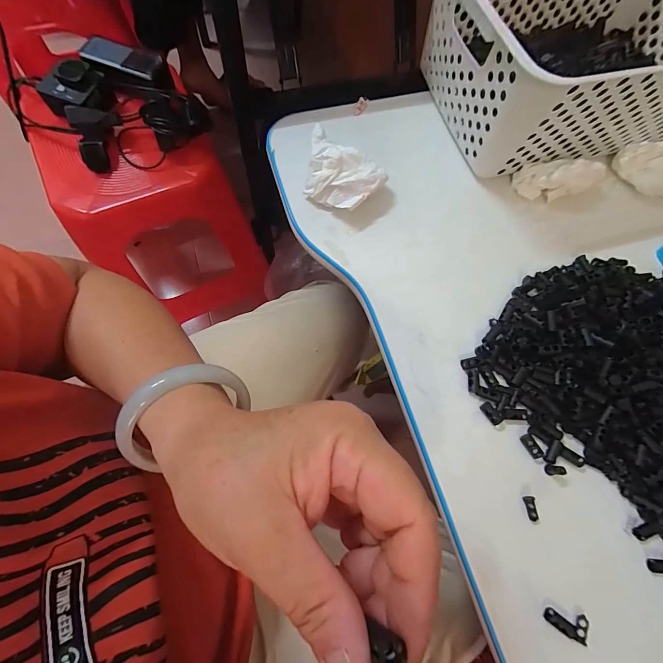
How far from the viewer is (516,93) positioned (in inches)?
10.75

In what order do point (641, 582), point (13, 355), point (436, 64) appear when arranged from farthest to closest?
1. point (436, 64)
2. point (641, 582)
3. point (13, 355)

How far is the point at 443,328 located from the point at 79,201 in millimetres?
569

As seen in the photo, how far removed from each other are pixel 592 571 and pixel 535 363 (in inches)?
5.98

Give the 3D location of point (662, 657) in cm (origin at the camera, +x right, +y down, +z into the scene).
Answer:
(22.5, 22.2, 23.5)

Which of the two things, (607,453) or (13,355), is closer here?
(13,355)

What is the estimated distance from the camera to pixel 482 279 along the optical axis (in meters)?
0.320

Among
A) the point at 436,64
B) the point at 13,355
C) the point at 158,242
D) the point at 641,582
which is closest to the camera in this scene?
the point at 13,355

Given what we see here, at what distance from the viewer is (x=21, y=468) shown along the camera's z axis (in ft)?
0.651

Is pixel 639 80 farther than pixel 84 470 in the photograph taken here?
Yes

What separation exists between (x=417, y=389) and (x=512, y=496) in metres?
0.104

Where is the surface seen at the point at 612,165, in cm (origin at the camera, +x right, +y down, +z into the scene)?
(30.7, -18.1, 37.5)

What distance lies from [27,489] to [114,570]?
70 millimetres

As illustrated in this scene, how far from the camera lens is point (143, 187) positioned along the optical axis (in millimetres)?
545

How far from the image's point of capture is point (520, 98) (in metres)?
0.275

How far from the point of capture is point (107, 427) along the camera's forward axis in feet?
0.817

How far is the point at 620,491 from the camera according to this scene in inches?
10.54

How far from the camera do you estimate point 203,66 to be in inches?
40.90

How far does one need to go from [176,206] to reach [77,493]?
47.2 centimetres

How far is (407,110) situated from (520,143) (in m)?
0.136

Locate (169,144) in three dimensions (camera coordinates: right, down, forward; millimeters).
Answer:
(-260, -302, 555)

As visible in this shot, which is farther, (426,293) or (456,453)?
(426,293)

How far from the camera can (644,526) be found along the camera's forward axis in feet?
0.853
